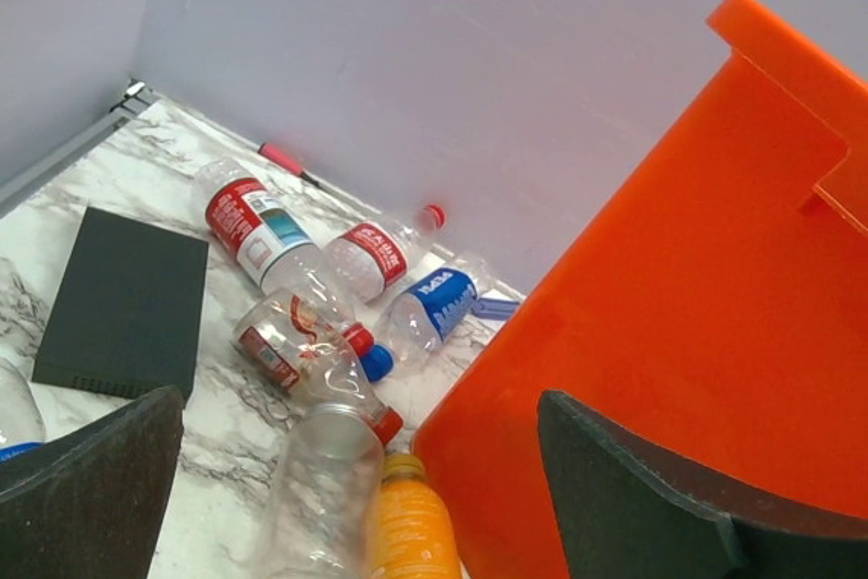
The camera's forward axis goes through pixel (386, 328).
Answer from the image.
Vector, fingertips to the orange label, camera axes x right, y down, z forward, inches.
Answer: [1.0, 4.8, 9.0]
